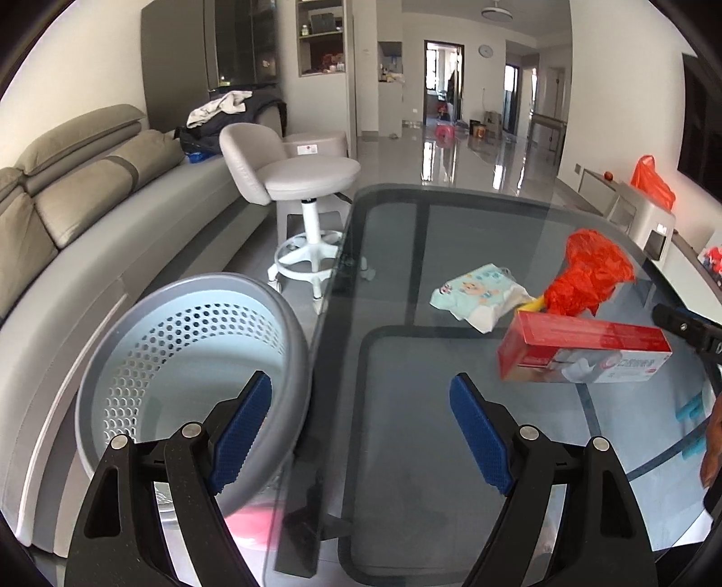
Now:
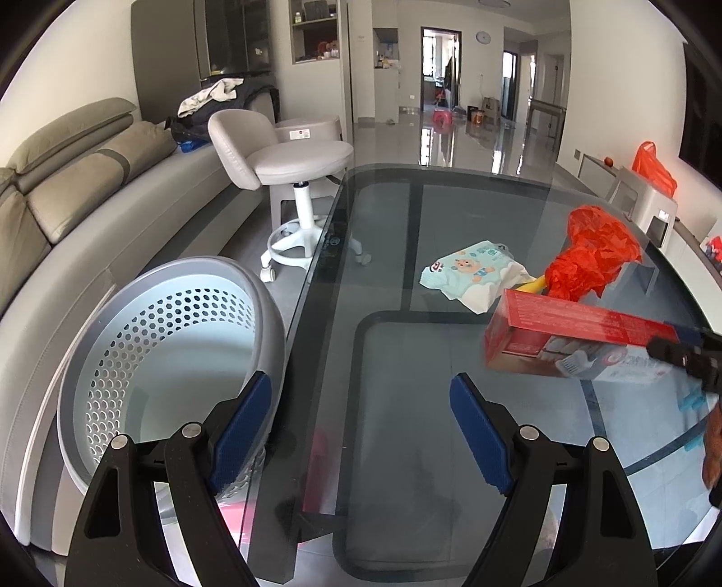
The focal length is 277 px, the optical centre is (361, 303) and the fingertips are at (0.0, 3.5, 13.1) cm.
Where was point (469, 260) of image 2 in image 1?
[475, 283]
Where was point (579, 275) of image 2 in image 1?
[575, 295]
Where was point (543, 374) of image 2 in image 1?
[546, 381]
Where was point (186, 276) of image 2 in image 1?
[206, 291]
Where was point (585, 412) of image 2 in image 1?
[583, 420]
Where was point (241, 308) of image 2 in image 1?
[261, 323]
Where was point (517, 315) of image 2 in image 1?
[531, 333]
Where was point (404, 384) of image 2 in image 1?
[412, 393]
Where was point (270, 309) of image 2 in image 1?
[294, 324]
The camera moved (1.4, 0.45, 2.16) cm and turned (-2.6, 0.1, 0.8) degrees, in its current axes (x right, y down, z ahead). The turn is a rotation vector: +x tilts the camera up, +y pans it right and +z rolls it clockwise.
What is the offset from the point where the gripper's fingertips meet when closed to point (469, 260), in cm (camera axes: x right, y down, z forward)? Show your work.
Match in image 1: (475, 283)
Lens distortion: small
Corrected for the turn = (475, 283) rotated by (2.6, -0.1, -0.8) degrees = (475, 269)
Disparity in y = 269 - 260 = 9 px, too small to triangulate
Depth by eye ≈ 22.6 cm
Right of the camera ≈ 9.4 cm
Down from the camera ≈ -3.7 cm
From the fingertips = (right, down, depth) - fingertips = (9.4, -3.7, 22.6) - (0.0, 3.5, 13.1) = (9.4, -7.2, 9.5) cm
Would closing now pinch that exact spot? no
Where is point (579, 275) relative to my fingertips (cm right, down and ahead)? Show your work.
Match in image 1: (575, 295)
Lens distortion: too large to triangulate
Depth by eye ≈ 19.4 cm
Right of the camera ≈ 20.0 cm
Down from the camera ≈ -2.5 cm
From the fingertips = (right, down, depth) - fingertips = (20.0, -2.5, 19.4) - (0.0, 3.5, 13.1) = (20.0, -6.0, 6.3) cm
Would closing now pinch that exact spot? no
